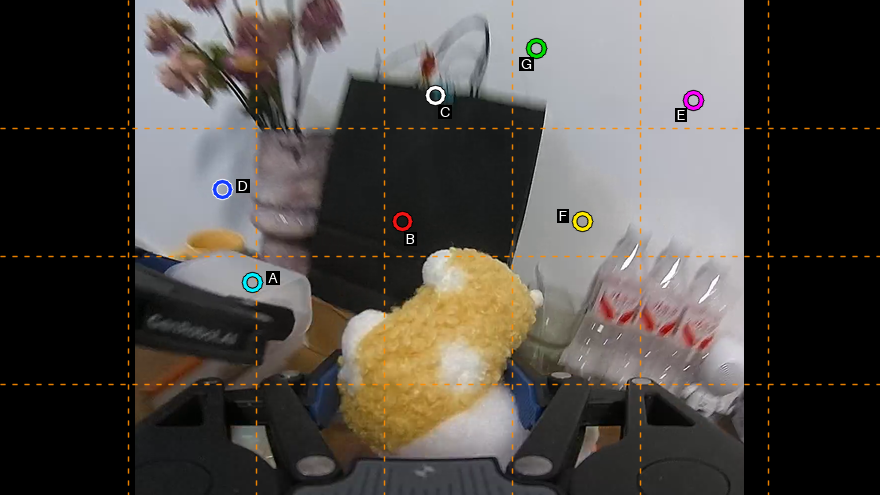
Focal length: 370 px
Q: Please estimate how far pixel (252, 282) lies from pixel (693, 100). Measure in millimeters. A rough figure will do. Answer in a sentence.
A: My estimate is 531 millimeters.
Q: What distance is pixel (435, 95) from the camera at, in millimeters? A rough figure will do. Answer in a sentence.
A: I'd say 403 millimeters.
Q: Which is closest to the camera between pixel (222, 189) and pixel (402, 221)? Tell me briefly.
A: Pixel (402, 221), it seems.
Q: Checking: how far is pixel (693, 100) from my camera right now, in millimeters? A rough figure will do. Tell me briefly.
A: 381 millimeters.
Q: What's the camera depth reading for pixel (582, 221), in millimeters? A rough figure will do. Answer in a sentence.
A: Pixel (582, 221) sits about 477 millimeters away.
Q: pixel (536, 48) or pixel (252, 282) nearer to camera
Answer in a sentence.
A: The closer one is pixel (252, 282).
